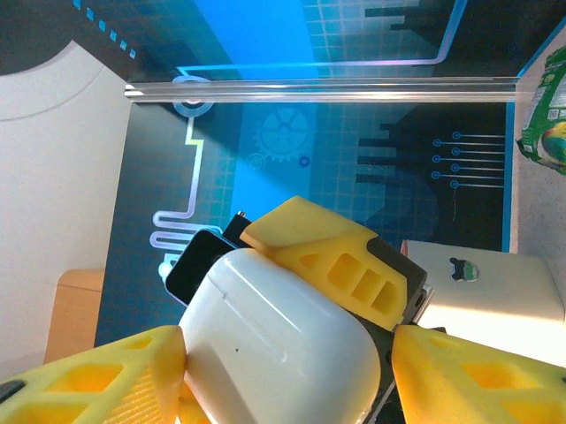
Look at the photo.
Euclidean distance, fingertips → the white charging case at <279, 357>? 0.5 inches.
